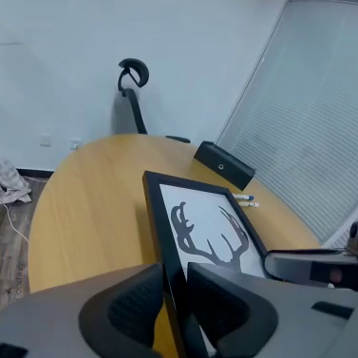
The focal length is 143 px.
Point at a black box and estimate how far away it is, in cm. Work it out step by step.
Pixel: (225, 164)
Edge pixels: (199, 147), (250, 182)
Apparent size = sqrt((250 - 199)^2 + (182 - 147)^2) = 62 px
Physical size ≈ 25.5 cm
Distance from the camera = focal length * physical size / apparent size = 143 * 25.5 / 62 = 58.8 cm
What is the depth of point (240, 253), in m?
0.145
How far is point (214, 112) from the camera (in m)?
1.363
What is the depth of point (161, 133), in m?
1.347
